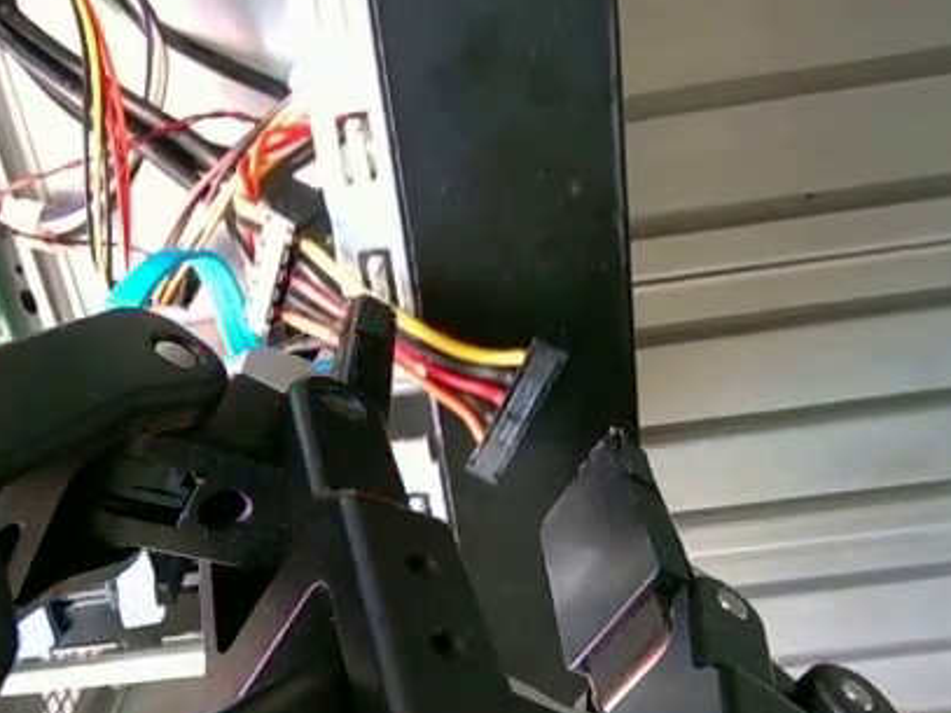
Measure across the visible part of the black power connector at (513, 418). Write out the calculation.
Physical span ≈ 2.5 cm
Endpoints: (481, 480), (553, 346)
Apparent span = √((553 − 481)² + (480 − 346)²) = 152 px
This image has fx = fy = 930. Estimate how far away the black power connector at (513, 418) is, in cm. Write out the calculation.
Depth = focal length × physical span ÷ apparent span = 930 × 2.5 ÷ 152 = 15.3 cm
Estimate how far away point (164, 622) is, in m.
0.210
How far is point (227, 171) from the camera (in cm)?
23.9
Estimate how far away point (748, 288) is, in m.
0.329
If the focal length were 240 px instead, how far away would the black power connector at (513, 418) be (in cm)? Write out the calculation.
Depth = focal length × physical span ÷ apparent span = 240 × 2.5 ÷ 152 = 3.9 cm
